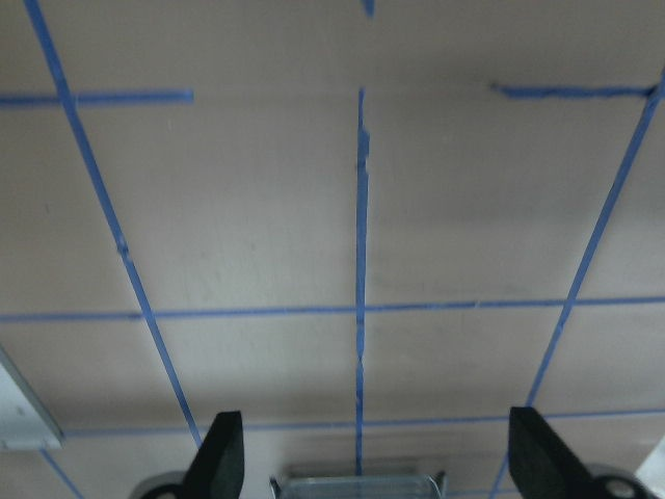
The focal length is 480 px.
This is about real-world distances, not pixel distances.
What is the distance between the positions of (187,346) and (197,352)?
0.016 m

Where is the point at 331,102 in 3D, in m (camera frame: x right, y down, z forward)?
(-0.003, -0.121, 0.391)

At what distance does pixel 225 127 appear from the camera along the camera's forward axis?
15.87 inches

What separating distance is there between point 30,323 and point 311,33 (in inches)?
17.86

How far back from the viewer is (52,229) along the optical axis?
46.6 centimetres

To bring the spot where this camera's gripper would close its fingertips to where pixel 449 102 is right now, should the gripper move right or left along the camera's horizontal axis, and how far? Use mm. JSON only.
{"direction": "right", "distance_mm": 81}

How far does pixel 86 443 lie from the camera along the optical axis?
719 mm

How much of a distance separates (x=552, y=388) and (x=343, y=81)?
514 millimetres

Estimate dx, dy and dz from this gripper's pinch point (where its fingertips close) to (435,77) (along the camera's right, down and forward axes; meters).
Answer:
(0.067, -0.195, 0.220)

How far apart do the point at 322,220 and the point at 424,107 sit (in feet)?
0.467

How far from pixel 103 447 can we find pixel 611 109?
78.4cm

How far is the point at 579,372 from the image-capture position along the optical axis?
63.7 centimetres

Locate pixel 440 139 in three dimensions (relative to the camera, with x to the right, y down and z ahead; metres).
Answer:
(0.090, -0.096, 0.415)

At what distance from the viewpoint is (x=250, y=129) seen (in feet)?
1.329

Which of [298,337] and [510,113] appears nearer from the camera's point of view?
[510,113]

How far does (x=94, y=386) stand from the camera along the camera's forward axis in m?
0.629

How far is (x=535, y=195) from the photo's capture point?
1.491 ft

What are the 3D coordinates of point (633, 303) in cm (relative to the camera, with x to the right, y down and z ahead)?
(34.3, 5.9, 55.3)

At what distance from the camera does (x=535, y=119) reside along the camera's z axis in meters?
0.405

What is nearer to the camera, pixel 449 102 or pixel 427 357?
pixel 449 102

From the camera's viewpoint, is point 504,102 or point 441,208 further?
point 441,208

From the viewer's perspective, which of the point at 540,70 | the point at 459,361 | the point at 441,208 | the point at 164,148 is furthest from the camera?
the point at 459,361

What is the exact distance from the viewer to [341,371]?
0.623 m

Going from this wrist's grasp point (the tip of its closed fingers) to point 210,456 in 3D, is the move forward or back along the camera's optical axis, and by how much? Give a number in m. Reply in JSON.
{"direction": "back", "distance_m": 0.040}

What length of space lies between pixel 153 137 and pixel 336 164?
15.7cm

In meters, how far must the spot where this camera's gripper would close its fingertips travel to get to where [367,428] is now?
0.588

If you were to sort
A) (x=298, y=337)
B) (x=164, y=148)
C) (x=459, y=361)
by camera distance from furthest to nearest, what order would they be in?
(x=459, y=361) > (x=298, y=337) > (x=164, y=148)
